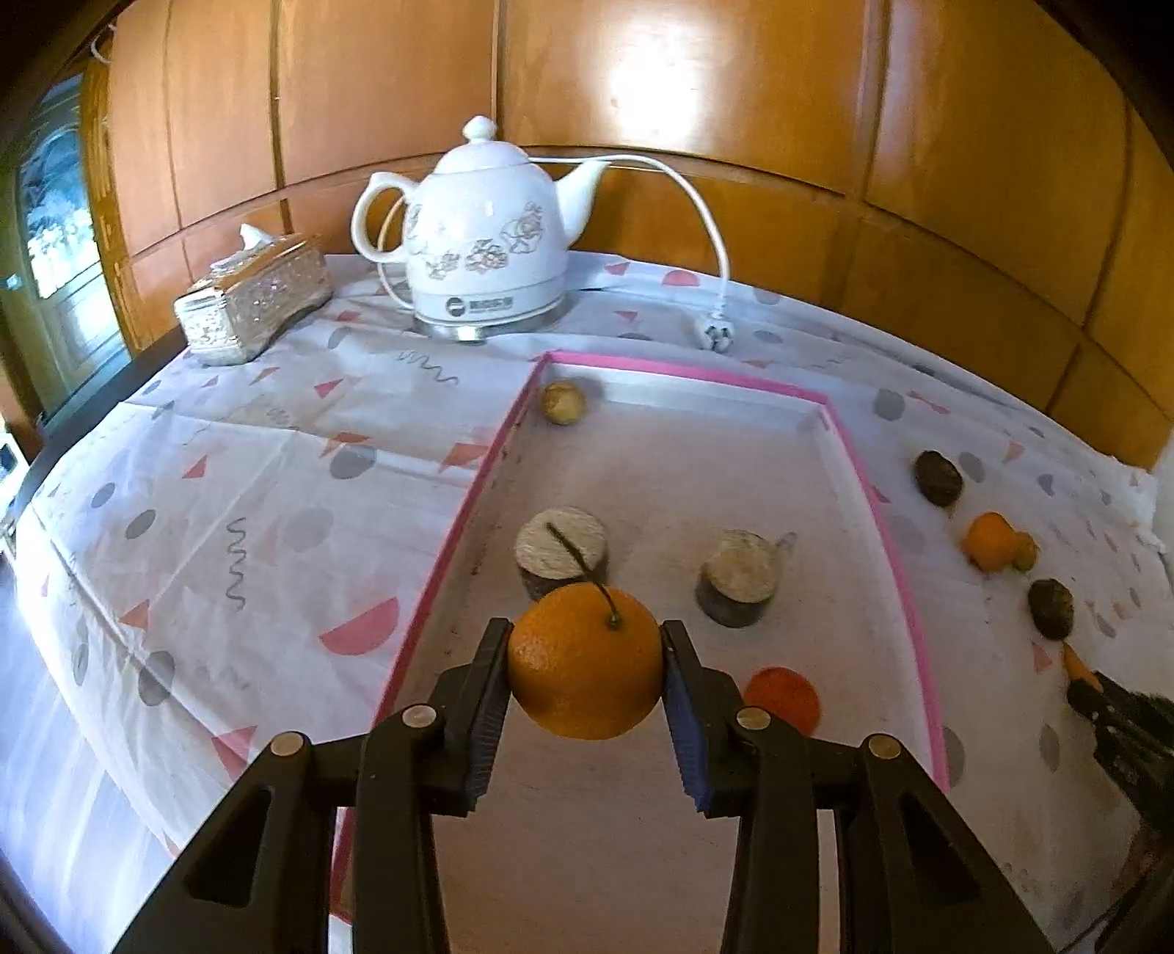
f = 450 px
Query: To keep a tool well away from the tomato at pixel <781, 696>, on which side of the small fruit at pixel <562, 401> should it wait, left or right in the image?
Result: Left.
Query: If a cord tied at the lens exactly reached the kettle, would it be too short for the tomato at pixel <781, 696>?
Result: No.
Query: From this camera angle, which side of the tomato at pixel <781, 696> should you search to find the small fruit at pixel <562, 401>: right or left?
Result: Left.
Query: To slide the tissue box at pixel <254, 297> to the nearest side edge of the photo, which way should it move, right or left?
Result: Left.
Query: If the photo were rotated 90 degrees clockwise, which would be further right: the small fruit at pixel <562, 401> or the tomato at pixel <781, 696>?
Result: The small fruit.
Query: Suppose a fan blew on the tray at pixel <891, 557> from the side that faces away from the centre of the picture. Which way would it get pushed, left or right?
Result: Left.
